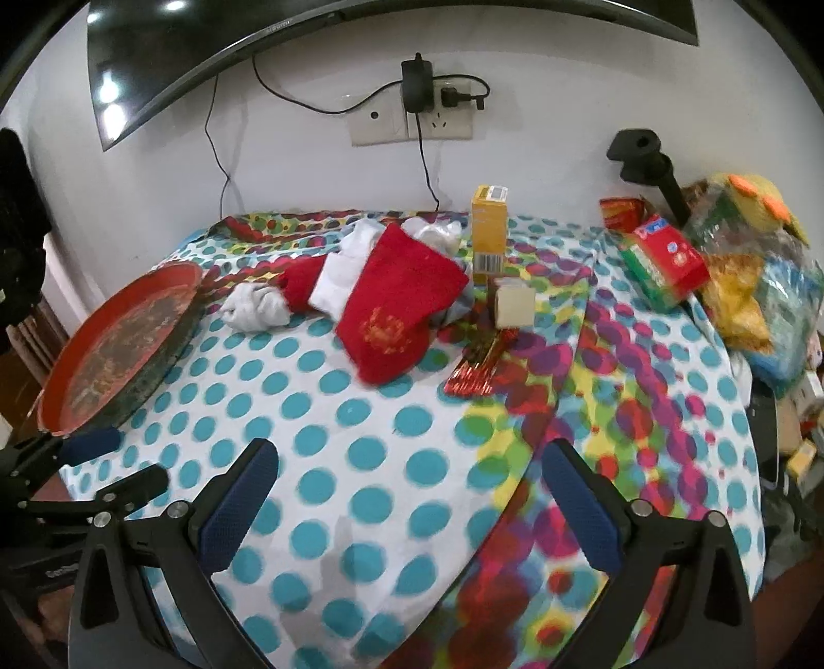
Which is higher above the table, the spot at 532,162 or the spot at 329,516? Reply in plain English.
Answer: The one that's higher is the spot at 532,162.
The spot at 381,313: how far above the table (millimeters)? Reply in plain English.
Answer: The spot at 381,313 is 49 millimeters above the table.
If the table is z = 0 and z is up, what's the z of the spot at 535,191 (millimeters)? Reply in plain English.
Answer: Measured up from the table, the spot at 535,191 is at 41 millimeters.
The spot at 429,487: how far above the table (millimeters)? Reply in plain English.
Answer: The spot at 429,487 is 0 millimeters above the table.
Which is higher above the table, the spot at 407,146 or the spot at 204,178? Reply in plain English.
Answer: The one that's higher is the spot at 204,178.
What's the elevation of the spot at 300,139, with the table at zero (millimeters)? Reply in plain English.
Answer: The spot at 300,139 is 143 millimeters above the table.
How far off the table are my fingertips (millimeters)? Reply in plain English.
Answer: The tool tip's height over the table is 56 millimeters.
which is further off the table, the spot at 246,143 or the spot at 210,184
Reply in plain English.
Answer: Of the spot at 246,143 and the spot at 210,184, the spot at 246,143 is higher.
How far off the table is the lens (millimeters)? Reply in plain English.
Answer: The camera is 173 millimeters above the table.
